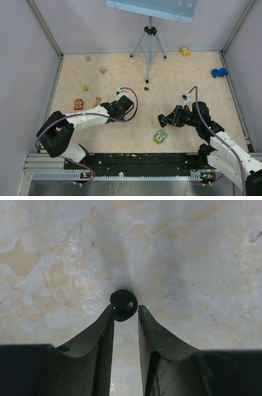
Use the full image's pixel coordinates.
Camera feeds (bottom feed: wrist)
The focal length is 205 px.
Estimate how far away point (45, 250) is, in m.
0.17
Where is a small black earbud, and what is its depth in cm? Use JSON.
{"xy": [123, 304], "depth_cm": 16.2}
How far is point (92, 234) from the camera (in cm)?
16.1
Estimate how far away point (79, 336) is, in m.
0.09
